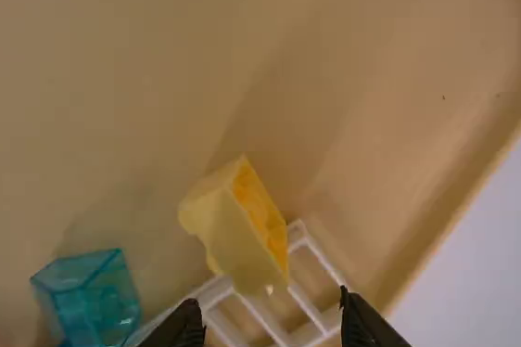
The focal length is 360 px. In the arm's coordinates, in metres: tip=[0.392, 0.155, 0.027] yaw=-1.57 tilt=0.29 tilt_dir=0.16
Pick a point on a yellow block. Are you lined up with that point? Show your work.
Yellow block: at (235, 223)
Spot straight below the gripper: (277, 255)
Error right in the image ≈ -0.009 m
Error up in the image ≈ 0.026 m
Image right, in the arm's axes = (cos(yaw), sin(yaw)) = (cos(-1.57), sin(-1.57)) = (0.001, -1.000)
Image up, in the arm's axes = (-sin(yaw), cos(yaw)) = (1.000, 0.001)
Move = error right × image right + error up × image up = -0.009 × (0.001, -1.000) + 0.026 × (1.000, 0.001) = (0.026, 0.009) m
Target = tip + move = (0.392, 0.155) + (0.026, 0.009) = (0.418, 0.164) m
Distance to move = √(0.026² + 0.009²) = 0.028 m
Lined up (within 0.02 m)? 0.028 ≥ 0.02, so no
